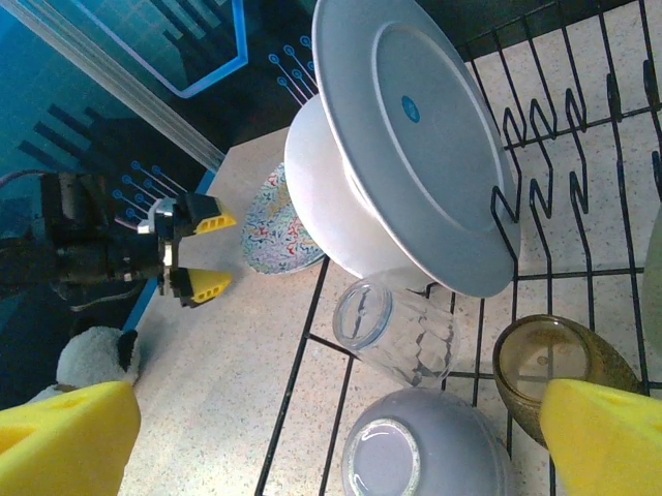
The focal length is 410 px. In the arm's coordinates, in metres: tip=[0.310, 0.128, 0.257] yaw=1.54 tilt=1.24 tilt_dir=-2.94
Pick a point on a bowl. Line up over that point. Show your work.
Bowl: pixel (423, 455)
Going straight down, the gripper lands: below the picture
Gap right in the picture ≈ -0.052 m
Gap up in the picture ≈ 0.028 m
Picture right, in the arm's axes = (cos(yaw), sin(yaw)) = (cos(1.54), sin(1.54)) = (0.031, 1.000)
Picture up, in the arm's axes = (-sin(yaw), cos(yaw)) = (-1.000, 0.031)
Move = gap right × picture right + gap up × picture up = -0.052 × (0.031, 1.000) + 0.028 × (-1.000, 0.031) = (-0.030, -0.051) m
New position = tip + move = (0.310, 0.128) + (-0.030, -0.051) = (0.280, 0.077) m
Distance to move = √((-0.030)² + (-0.051)²) = 0.059 m
Already lined up (within 0.02 m)? 0.059 ≥ 0.02, so no
